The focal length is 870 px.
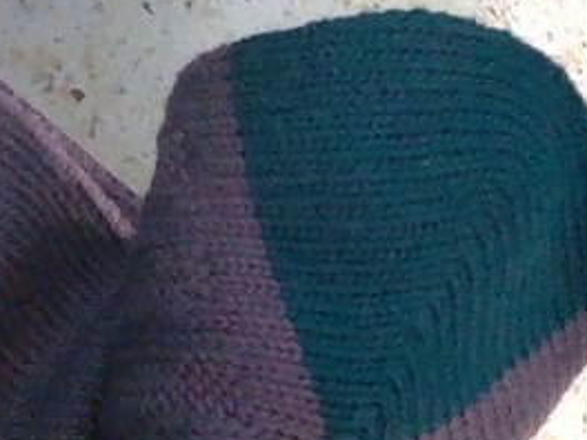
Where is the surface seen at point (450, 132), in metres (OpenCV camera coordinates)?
(0.015, -0.009, 0.087)

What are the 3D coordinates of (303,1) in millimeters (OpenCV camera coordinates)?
(2, -41, 166)

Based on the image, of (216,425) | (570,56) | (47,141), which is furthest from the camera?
(570,56)

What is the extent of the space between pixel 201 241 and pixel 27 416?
3.3cm

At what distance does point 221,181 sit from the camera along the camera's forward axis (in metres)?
0.08

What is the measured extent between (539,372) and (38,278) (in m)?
0.06

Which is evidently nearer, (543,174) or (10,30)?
(543,174)

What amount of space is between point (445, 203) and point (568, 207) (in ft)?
0.06

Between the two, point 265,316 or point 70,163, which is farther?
point 70,163

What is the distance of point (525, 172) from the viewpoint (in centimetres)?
9.1

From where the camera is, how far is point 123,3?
135 mm

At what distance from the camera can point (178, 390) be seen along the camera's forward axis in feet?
0.26

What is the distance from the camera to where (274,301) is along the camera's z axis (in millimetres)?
82

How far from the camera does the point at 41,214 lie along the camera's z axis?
10.3cm

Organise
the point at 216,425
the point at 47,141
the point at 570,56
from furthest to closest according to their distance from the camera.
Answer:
1. the point at 570,56
2. the point at 47,141
3. the point at 216,425

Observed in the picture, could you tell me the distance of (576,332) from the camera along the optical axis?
0.331ft

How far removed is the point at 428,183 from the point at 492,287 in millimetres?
13

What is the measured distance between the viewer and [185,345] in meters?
0.08

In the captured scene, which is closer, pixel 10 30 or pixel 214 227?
pixel 214 227

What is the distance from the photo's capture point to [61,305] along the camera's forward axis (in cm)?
10.4

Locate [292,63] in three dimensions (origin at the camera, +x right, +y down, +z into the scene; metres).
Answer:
(0.000, -0.015, 0.084)
